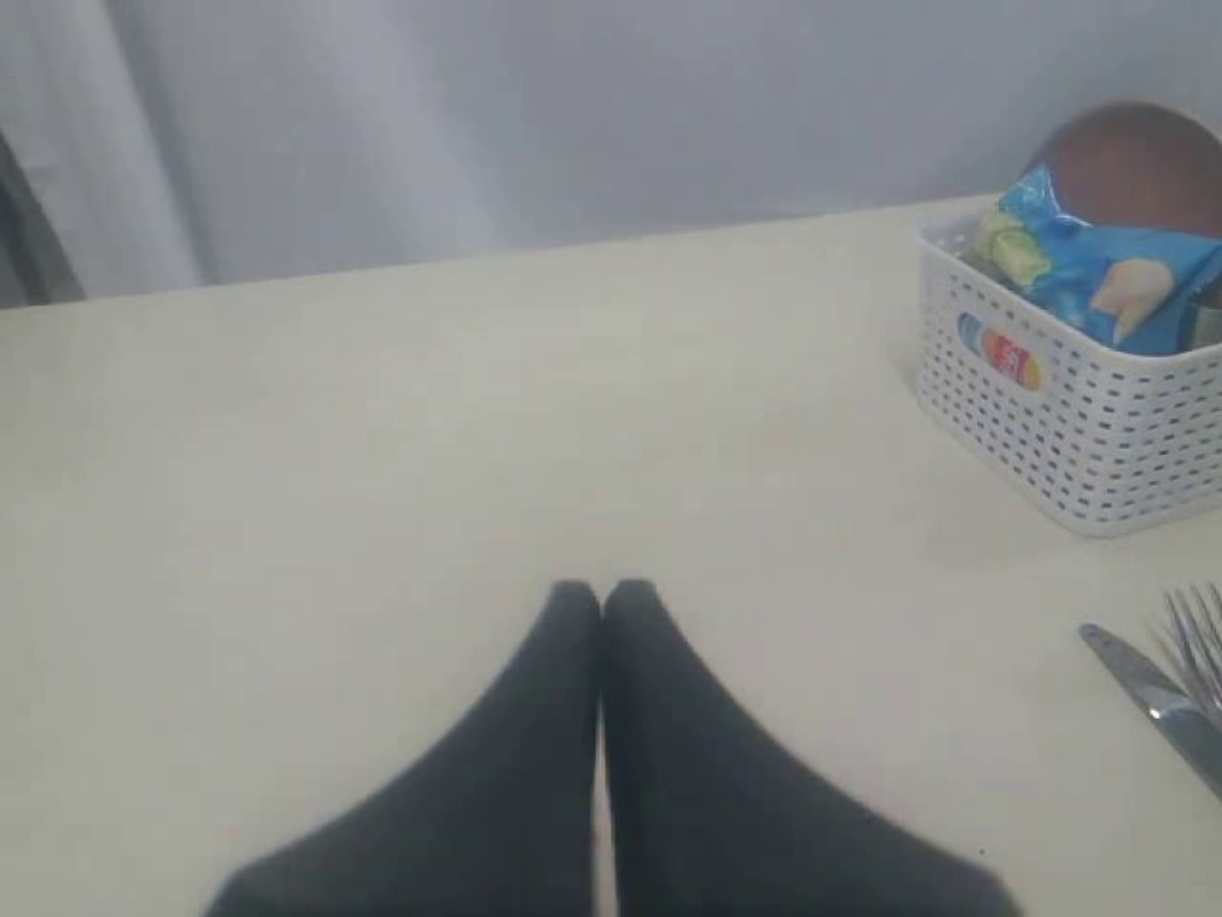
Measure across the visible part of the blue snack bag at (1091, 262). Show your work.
Actual size ≈ 9.1 cm
Edges: (985, 217), (1187, 303)
Apparent size = sqrt((1187 - 985)^2 + (303 - 217)^2) = 220 px
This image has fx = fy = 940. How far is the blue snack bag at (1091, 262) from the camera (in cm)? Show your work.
Distance from the camera = focal length * actual size / apparent size = 940 * 9.1 / 220 = 38.9 cm
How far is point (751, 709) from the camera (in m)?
0.33
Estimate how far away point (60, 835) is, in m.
0.32
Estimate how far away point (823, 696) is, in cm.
33.7
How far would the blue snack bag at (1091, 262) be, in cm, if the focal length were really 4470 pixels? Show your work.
Distance from the camera = focal length * actual size / apparent size = 4470 * 9.1 / 220 = 184.9 cm
